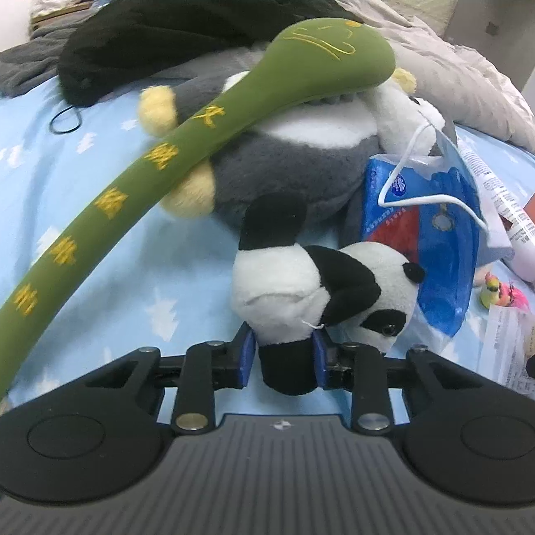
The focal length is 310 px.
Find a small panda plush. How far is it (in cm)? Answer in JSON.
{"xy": [289, 290], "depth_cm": 13.1}
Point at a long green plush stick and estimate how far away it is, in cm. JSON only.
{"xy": [319, 58], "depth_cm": 17.9}
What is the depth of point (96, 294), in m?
0.185
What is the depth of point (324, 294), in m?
0.139
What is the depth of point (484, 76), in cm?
77.6
